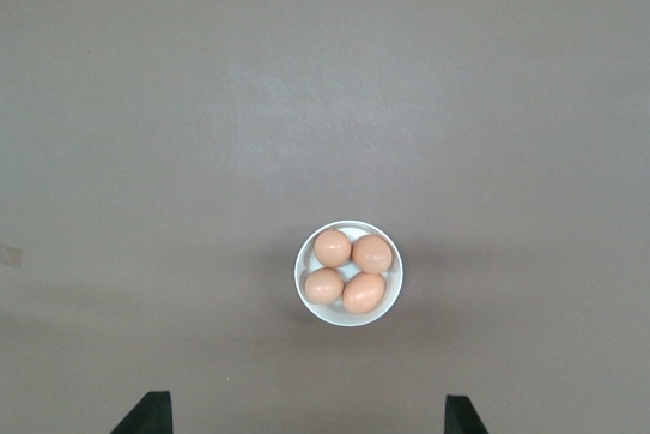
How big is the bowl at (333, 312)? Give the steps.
Physical size ≈ 12.2 cm
Endpoints: (295, 273), (402, 273)
Size in the image = 402 - 295 = 107 px
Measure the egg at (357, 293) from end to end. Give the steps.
Physical size ≈ 4.5 cm
Endpoints: (342, 293), (383, 293)
Size in the image = 383 - 342 = 41 px
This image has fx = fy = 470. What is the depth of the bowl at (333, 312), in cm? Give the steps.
Depth = focal length · physical size / size in the image = 470 · 12.2 / 107 = 53.6 cm
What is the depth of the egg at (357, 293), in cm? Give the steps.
Depth = focal length · physical size / size in the image = 470 · 4.5 / 41 = 51.6 cm
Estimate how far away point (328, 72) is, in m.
0.531
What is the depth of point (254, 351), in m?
0.575
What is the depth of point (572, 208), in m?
0.553
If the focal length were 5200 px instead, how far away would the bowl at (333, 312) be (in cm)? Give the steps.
Depth = focal length · physical size / size in the image = 5200 · 12.2 / 107 = 592.9 cm
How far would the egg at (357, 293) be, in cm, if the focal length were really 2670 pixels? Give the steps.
Depth = focal length · physical size / size in the image = 2670 · 4.5 / 41 = 293.0 cm
